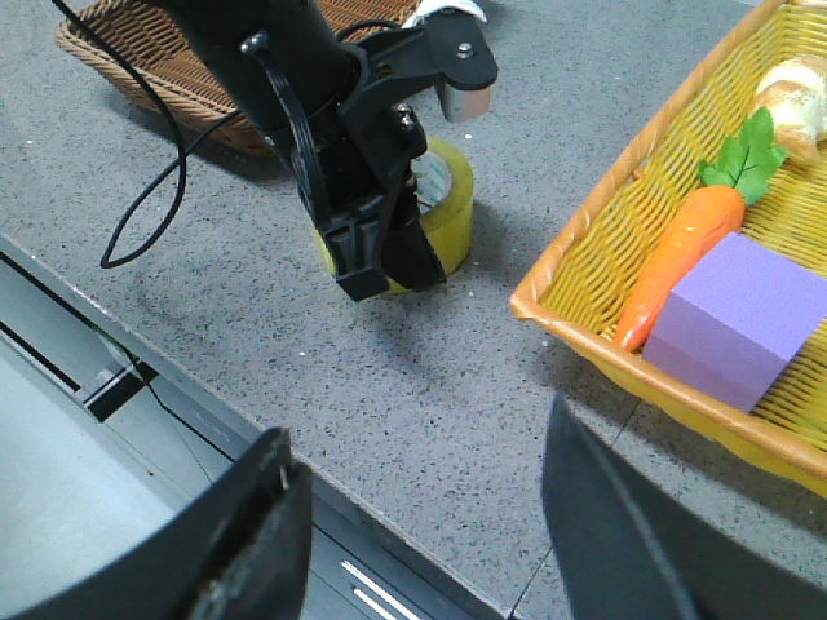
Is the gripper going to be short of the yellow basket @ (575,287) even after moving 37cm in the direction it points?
no
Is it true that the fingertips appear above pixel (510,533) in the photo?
yes
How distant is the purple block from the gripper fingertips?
24.4cm
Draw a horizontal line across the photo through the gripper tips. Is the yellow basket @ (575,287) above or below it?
above
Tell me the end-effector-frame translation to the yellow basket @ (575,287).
right by 8.6cm, then down by 4.8cm, then forward by 23.1cm
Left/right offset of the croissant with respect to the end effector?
right by 25.4cm
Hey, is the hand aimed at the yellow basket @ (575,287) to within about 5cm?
no
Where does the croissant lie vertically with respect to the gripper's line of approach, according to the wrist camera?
up by 4.8cm
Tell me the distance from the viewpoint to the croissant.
43.7cm
